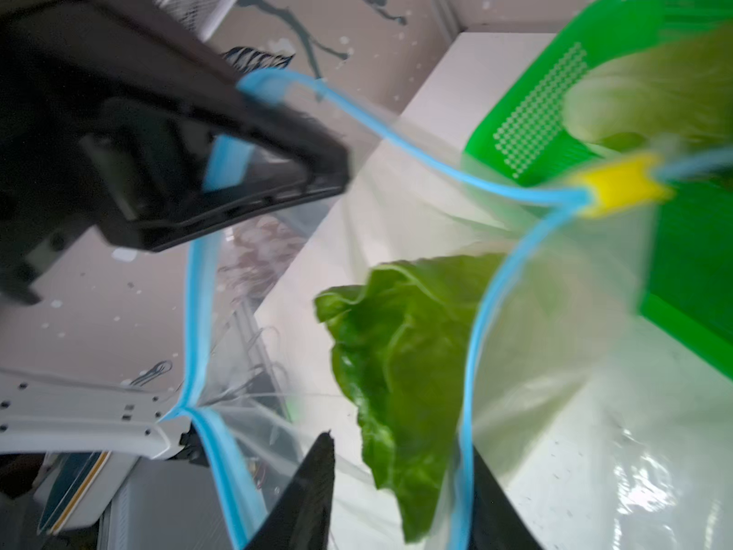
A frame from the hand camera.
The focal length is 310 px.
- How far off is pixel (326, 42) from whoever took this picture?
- about 573 mm
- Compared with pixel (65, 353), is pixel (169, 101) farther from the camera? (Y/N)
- N
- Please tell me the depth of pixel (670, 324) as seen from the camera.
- about 188 mm
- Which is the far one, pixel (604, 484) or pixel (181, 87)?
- pixel (604, 484)
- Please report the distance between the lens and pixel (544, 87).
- about 341 mm
